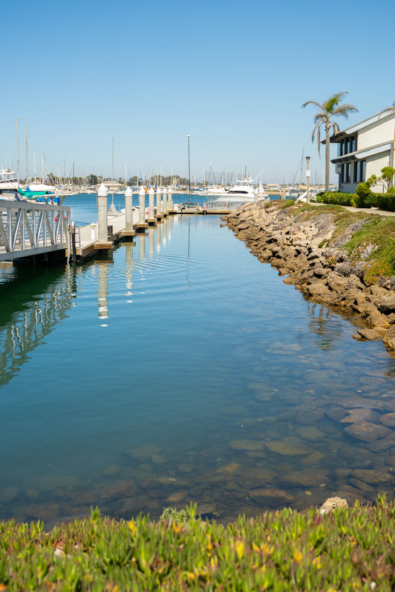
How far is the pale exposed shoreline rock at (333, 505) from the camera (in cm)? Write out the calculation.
Edge pixels: (319, 509), (346, 500)
Actual size ≈ 30.8 cm
Apparent size = √((346 - 319)² + (509 - 500)²) = 28 px
Focal length ≈ 550 px
Distance from the camera = focal length × actual size / apparent size = 550 × 30.8 / 28 = 605.0 cm
